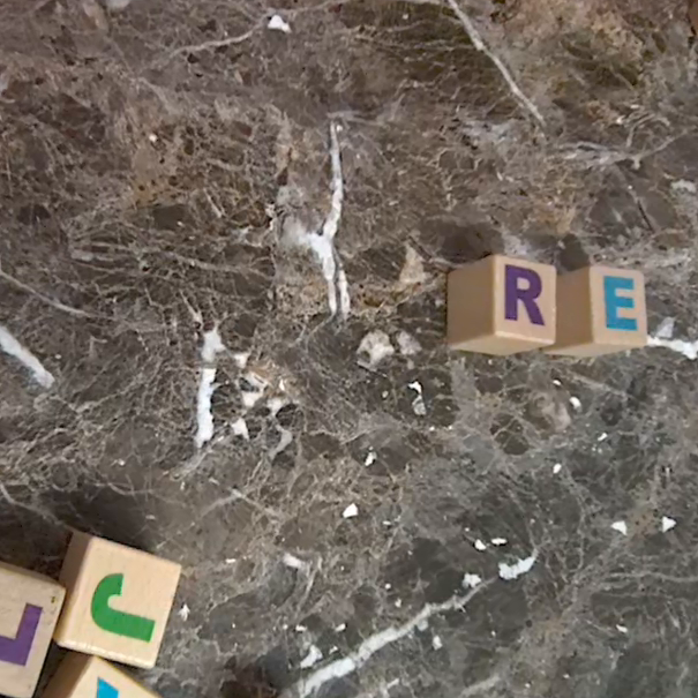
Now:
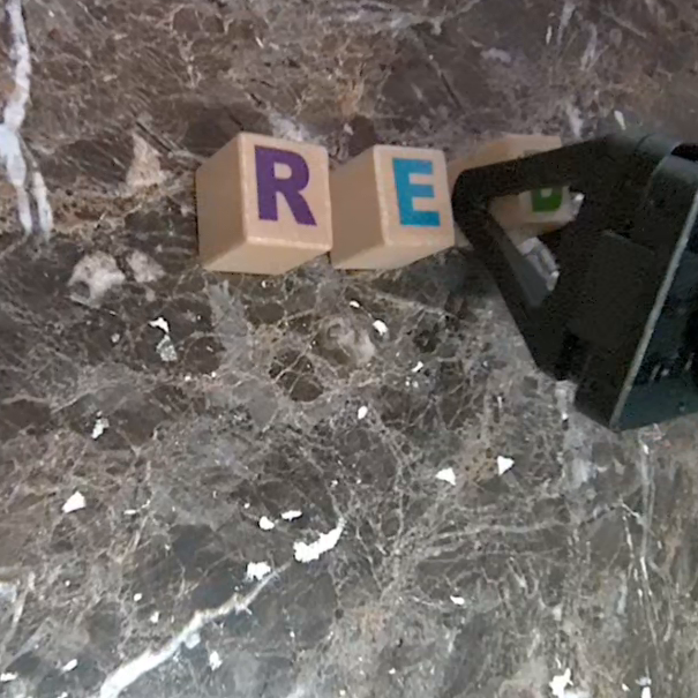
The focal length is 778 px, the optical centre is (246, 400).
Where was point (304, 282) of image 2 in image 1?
[520, 362]
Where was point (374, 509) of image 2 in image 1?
[561, 545]
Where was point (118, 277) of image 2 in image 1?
[389, 349]
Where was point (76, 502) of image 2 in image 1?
[352, 511]
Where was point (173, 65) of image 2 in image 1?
[437, 193]
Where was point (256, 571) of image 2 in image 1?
[470, 580]
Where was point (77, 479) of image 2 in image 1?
[353, 494]
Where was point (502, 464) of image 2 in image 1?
[666, 523]
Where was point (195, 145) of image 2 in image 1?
[449, 254]
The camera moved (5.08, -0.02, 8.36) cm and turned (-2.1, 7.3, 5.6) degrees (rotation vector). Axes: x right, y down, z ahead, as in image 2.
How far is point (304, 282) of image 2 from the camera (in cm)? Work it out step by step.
In image 1: (520, 362)
Lens distortion: small, but non-square pixels can throw off triangulation
Estimated depth ≈ 25.2 cm
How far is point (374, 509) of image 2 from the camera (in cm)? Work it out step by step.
In image 1: (561, 545)
Lens distortion: small, but non-square pixels can throw off triangulation
Estimated depth ≈ 25.6 cm
